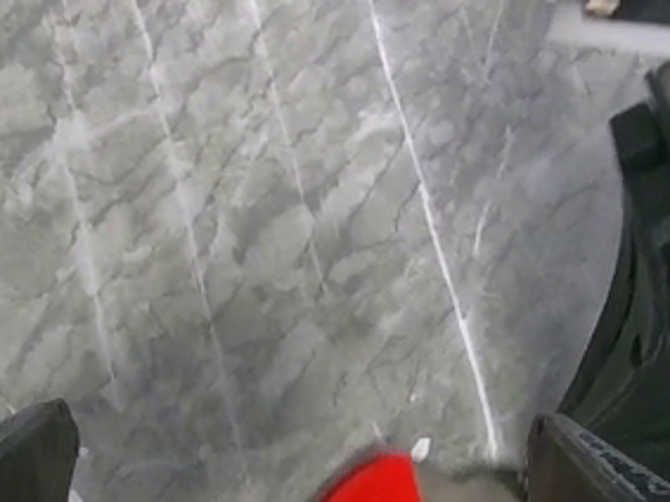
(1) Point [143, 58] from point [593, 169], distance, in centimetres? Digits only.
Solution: 15.5
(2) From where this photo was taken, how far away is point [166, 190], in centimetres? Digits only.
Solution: 25.2
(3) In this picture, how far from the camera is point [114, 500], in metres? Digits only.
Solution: 0.229
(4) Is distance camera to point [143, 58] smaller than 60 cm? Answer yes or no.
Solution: yes
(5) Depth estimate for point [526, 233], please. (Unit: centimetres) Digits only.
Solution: 30.1
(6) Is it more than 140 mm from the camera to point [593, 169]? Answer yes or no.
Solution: yes
